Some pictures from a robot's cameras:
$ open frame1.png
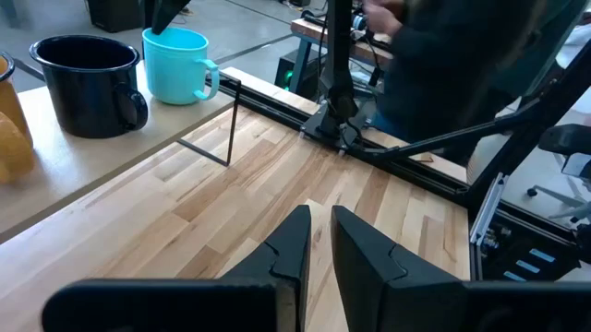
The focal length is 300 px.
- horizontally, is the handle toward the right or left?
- Left.
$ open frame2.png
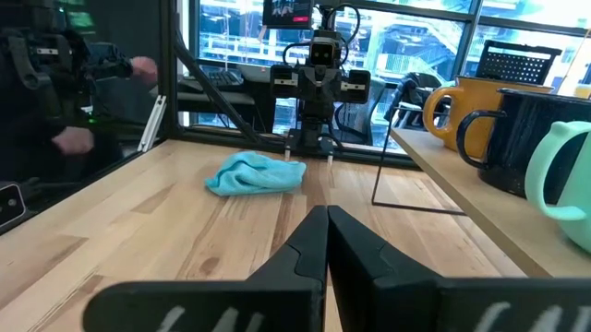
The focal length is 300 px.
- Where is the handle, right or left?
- Right.
